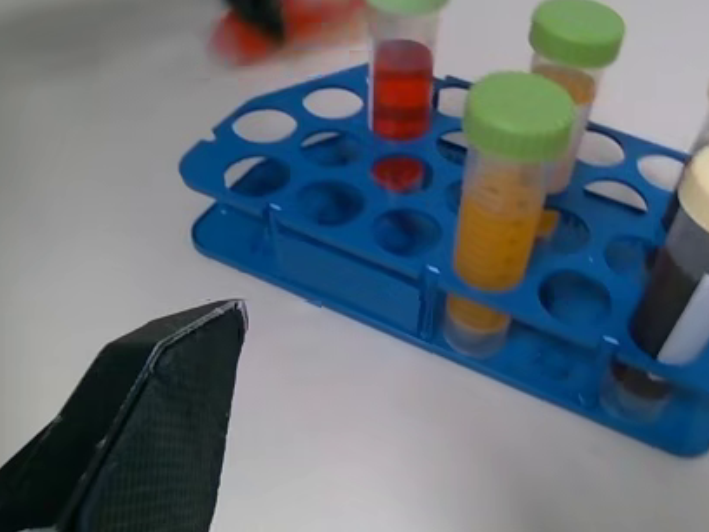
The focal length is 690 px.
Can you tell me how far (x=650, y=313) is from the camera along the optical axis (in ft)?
0.74

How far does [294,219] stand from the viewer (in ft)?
0.91

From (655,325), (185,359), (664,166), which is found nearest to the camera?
(185,359)

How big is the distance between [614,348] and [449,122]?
0.455 feet

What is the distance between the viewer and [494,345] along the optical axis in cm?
27.7

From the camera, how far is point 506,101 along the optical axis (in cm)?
21.1

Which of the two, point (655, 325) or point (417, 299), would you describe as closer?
point (655, 325)

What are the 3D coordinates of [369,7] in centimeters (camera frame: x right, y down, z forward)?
(0.7, -10.3, 27.5)

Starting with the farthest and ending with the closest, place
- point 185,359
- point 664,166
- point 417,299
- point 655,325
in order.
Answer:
point 664,166 > point 417,299 > point 655,325 > point 185,359

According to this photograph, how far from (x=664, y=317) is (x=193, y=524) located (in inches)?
7.37

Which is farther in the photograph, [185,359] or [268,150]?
[268,150]

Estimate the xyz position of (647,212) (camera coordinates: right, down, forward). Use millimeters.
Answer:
(129, -23, 290)

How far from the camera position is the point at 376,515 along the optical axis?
0.788 ft

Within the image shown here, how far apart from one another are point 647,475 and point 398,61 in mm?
193

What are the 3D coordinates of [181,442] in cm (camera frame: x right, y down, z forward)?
(-1.9, 1.9, 7.7)

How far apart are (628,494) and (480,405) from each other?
0.06m

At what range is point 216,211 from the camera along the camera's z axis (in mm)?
337

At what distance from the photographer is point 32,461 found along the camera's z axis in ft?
0.21

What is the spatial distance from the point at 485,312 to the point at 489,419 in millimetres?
43

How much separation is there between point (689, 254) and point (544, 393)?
9.0cm

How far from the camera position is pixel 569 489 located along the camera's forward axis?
0.25 metres

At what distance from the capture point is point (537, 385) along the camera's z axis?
0.27 metres
